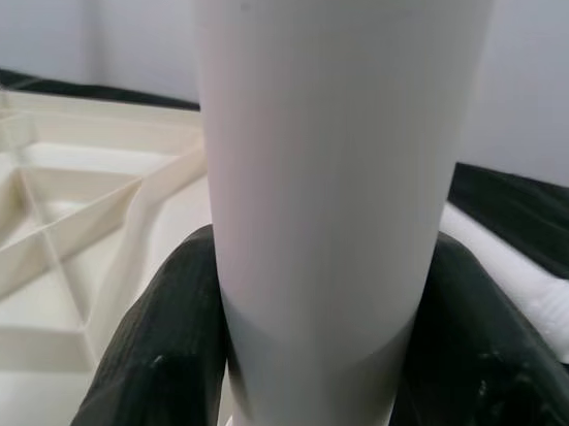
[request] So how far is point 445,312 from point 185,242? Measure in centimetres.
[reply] about 4.3 cm
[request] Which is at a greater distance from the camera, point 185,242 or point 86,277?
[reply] point 86,277
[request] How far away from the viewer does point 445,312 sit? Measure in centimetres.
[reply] about 6.2 cm
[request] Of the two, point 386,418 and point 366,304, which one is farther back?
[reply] point 386,418
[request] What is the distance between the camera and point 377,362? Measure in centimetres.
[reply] about 6.5 cm
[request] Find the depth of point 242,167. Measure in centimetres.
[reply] about 5.3 cm
